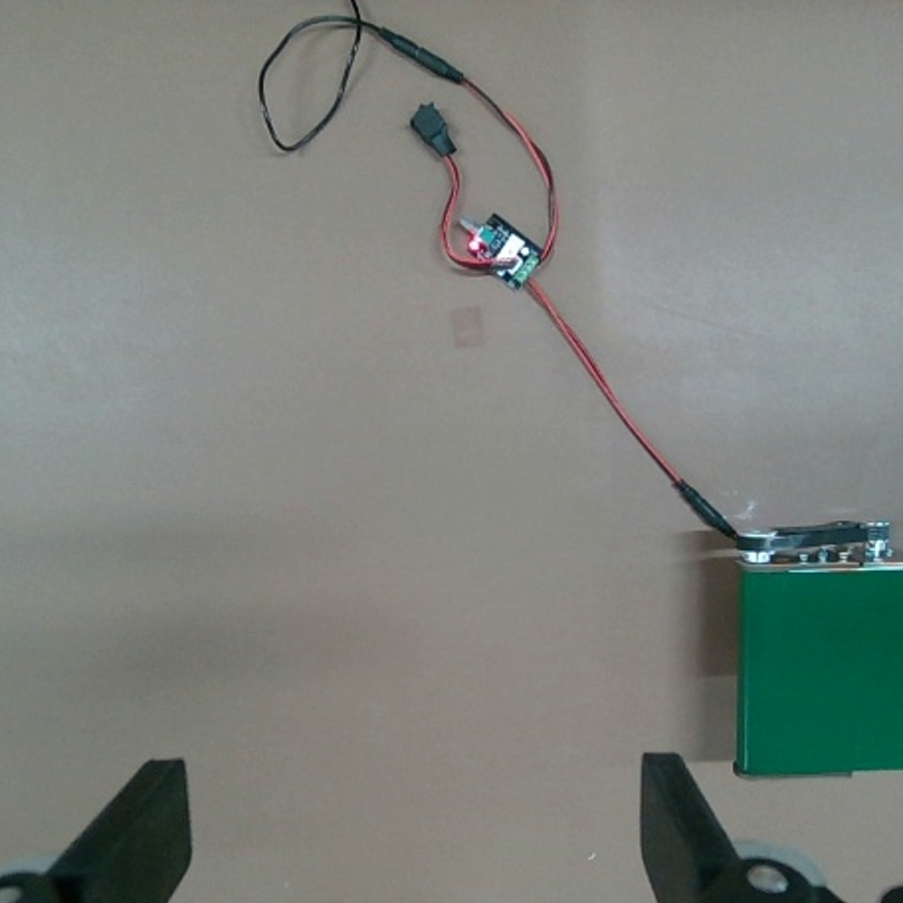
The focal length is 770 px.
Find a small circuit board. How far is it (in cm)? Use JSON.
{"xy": [494, 242], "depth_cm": 56.7}
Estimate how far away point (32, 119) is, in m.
0.56
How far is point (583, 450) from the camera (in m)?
0.59
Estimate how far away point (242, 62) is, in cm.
55.7
